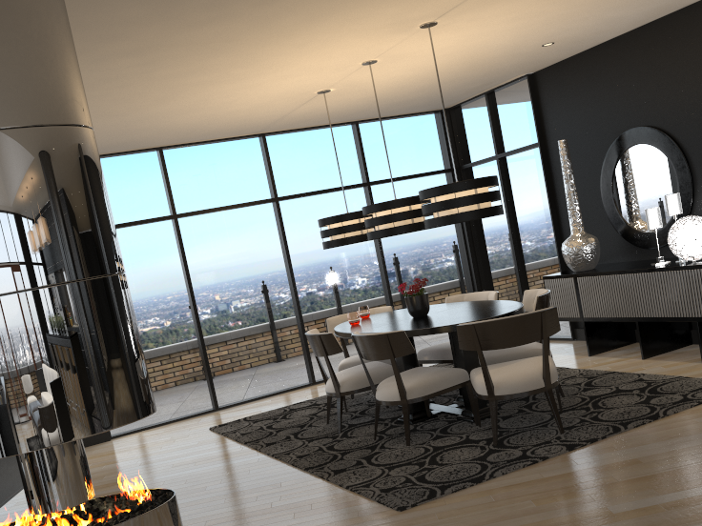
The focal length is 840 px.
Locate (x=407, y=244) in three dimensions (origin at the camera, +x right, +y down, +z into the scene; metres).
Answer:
(0.65, -0.21, 9.68)

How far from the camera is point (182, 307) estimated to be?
859 centimetres

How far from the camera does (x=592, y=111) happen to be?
25.8 feet

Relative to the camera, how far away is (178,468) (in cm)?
634

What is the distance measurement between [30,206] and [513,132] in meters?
6.58

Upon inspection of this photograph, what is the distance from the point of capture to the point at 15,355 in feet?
10.2

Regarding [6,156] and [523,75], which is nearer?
[6,156]

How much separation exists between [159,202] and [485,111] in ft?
11.9

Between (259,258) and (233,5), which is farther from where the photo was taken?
(259,258)

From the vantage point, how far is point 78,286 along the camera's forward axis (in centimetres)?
324

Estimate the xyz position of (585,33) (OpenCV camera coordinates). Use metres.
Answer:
(1.93, -1.88, 7.07)

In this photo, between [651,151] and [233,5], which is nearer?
[233,5]

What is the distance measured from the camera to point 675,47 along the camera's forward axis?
272 inches

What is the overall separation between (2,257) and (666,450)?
344 cm

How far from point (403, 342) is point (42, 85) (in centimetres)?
298

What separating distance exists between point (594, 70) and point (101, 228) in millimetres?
5670

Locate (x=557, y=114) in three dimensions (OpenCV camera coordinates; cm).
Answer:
(201, -144, 832)

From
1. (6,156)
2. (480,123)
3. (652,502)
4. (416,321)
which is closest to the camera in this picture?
(6,156)

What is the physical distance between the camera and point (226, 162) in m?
8.88

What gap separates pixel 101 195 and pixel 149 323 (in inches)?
205

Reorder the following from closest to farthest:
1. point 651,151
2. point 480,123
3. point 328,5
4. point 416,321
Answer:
point 328,5 → point 416,321 → point 651,151 → point 480,123

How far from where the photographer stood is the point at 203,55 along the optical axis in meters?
5.35

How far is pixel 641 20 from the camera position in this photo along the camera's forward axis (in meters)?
6.98
